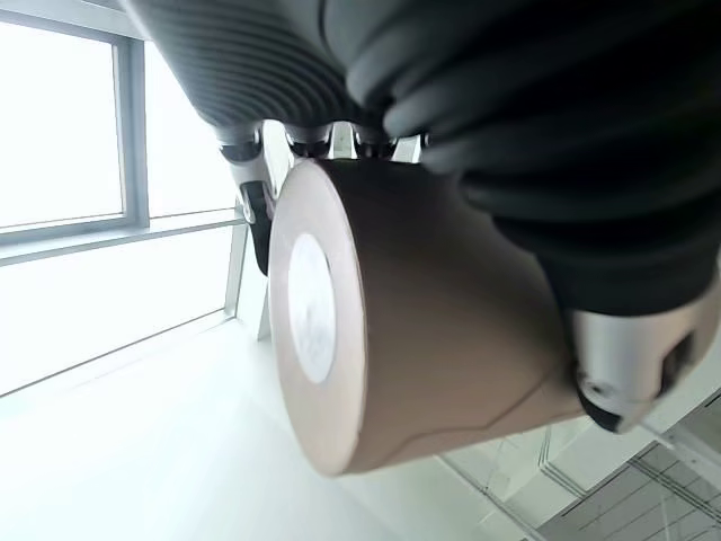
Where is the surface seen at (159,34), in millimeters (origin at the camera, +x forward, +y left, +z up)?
(68, 40, 49)

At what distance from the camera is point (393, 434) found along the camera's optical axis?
81 millimetres

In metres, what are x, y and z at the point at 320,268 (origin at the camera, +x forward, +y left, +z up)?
(0.091, 0.012, 0.005)

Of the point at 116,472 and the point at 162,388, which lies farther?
the point at 162,388

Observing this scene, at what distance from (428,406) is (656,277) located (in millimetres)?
51

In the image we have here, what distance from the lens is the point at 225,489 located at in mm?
1342

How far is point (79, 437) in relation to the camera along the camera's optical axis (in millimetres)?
1491

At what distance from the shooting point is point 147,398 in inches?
69.44

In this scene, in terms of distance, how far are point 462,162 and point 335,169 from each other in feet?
0.111

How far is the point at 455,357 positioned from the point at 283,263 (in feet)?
0.214

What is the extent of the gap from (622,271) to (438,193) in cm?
4.4

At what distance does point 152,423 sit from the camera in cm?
161.3

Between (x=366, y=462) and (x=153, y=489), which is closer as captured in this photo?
(x=366, y=462)

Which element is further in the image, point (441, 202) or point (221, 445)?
point (221, 445)

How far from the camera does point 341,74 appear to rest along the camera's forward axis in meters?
0.072

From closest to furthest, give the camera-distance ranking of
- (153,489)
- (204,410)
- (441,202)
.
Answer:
(441,202) → (153,489) → (204,410)

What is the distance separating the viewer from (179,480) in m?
1.355

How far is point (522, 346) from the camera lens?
0.086 metres

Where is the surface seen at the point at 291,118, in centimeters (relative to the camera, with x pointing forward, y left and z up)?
(9.5, 2.0, 4.6)

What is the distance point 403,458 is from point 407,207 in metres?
0.063

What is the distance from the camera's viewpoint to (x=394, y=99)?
0.066 meters

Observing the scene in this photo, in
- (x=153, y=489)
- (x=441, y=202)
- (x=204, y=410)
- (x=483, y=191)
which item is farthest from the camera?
(x=204, y=410)
